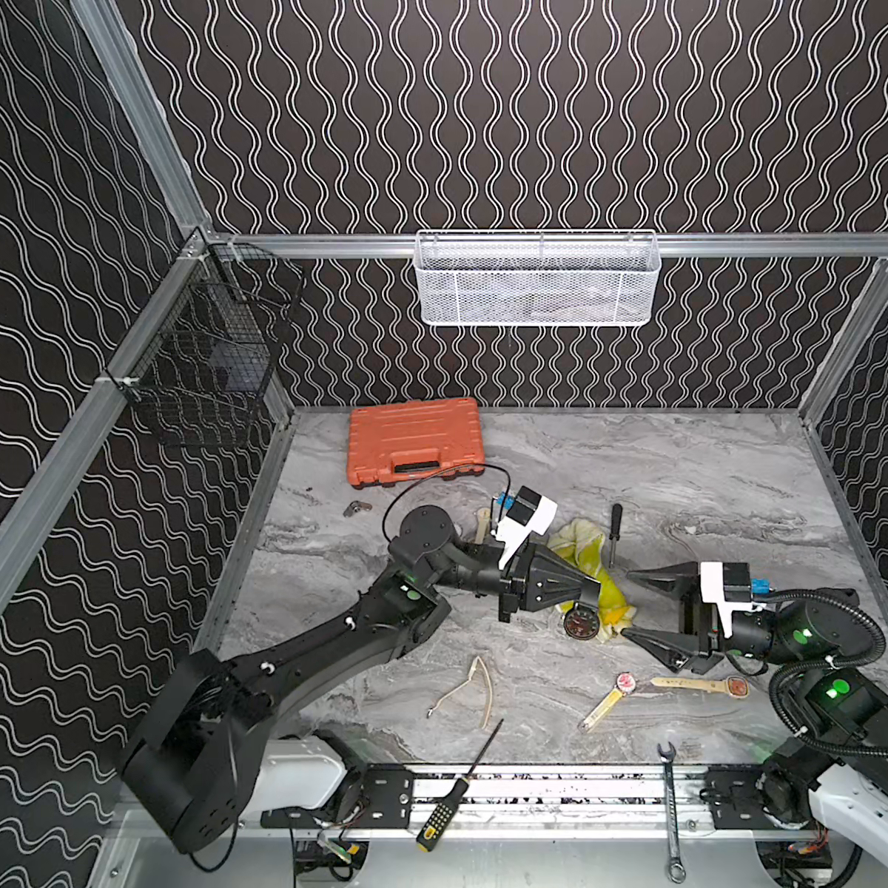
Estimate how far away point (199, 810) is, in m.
0.411
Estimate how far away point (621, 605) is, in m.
0.925
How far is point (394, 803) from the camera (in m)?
0.757
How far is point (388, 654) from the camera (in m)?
0.587
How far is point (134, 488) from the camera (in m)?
0.797
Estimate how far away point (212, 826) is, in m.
0.433
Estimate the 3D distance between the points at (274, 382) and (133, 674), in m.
0.617
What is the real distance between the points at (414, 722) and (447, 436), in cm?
53.4
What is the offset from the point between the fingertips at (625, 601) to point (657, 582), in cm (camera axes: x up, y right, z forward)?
1.6, 4.4, 3.1
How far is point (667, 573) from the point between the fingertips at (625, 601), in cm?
5.8
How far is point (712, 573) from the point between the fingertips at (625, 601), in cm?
11.5
